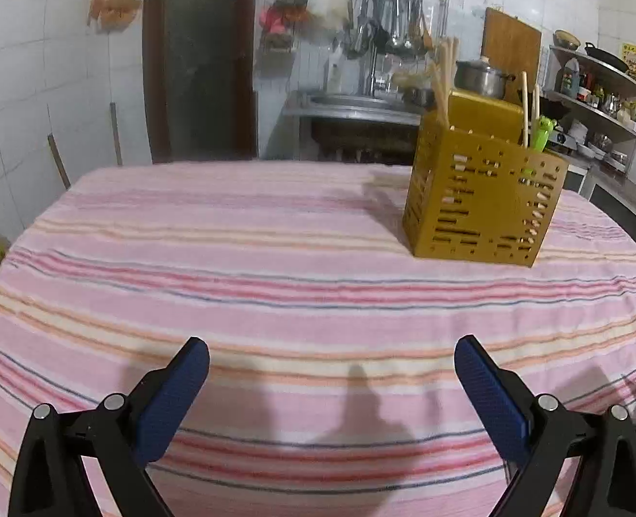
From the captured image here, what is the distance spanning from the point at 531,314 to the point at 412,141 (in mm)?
1012

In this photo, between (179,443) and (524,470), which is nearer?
(524,470)

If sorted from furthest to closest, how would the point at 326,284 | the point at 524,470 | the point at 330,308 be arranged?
the point at 326,284 → the point at 330,308 → the point at 524,470

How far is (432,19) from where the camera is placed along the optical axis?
1.071m

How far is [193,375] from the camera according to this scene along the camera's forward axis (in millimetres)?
96

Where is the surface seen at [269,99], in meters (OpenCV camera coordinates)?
(-0.257, -0.813, 1.373)

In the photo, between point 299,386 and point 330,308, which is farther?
point 330,308

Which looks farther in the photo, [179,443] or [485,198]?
[485,198]

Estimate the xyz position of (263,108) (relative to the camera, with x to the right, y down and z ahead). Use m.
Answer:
(-0.286, -0.774, 1.398)

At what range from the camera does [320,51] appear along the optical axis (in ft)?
3.999

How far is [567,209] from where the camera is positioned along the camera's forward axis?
1.327 feet

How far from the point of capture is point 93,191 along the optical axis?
0.362 meters

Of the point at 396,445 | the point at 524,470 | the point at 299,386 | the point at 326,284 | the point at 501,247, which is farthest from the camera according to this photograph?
the point at 501,247

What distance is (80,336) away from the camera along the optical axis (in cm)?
17.6

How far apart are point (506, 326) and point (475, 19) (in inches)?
68.84

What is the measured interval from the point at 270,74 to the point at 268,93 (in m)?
0.103

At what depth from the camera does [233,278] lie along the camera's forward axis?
24.4 cm

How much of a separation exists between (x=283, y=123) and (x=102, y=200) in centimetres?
128.1

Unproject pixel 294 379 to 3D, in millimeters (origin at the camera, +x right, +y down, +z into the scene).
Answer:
(-15, 75, 177)

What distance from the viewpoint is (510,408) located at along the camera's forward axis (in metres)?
0.063

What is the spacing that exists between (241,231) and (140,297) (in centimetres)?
12.4

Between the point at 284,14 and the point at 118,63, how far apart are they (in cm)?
96.9

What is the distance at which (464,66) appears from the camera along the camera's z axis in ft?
3.266
